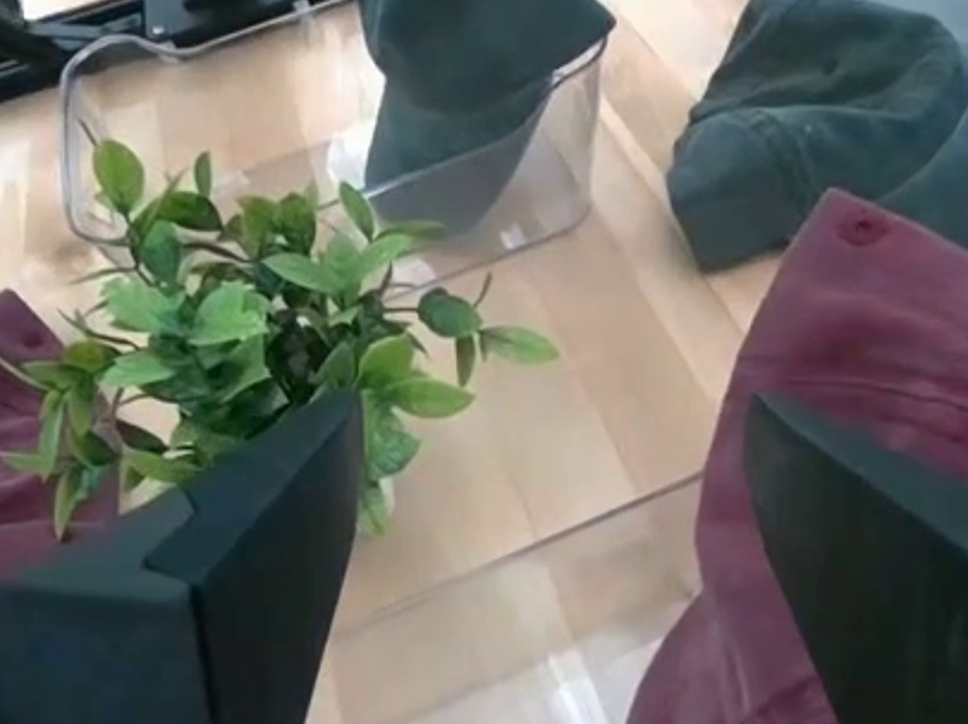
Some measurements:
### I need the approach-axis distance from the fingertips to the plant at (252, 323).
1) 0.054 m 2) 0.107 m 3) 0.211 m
2

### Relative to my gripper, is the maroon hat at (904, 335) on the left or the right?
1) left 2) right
2

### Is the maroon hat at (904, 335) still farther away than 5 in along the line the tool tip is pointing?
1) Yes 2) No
2

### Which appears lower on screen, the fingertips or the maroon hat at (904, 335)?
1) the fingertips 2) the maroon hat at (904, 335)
1

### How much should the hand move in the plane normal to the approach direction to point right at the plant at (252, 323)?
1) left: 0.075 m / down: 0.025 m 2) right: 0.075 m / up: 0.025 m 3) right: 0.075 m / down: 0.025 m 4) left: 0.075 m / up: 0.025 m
1

